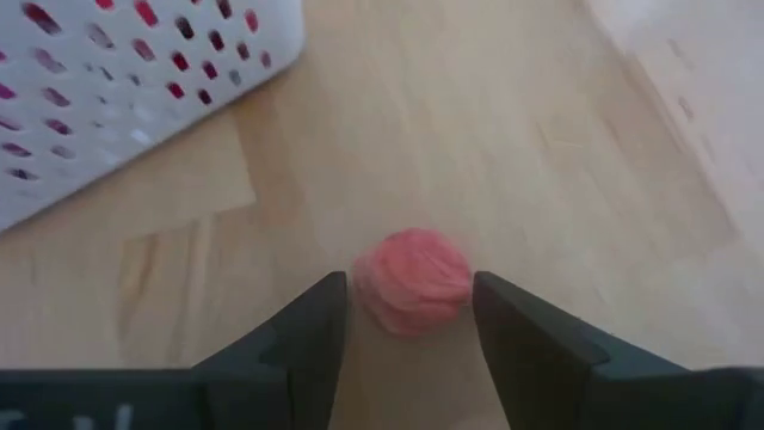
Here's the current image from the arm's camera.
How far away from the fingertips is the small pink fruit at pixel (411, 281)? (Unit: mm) 2 mm.
